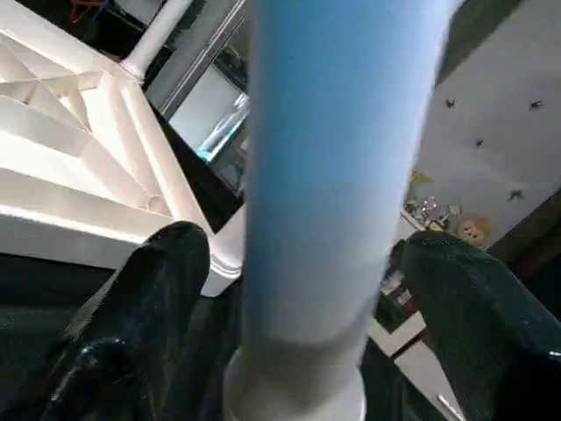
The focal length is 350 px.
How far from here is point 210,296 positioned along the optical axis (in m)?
0.378

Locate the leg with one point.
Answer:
(323, 176)
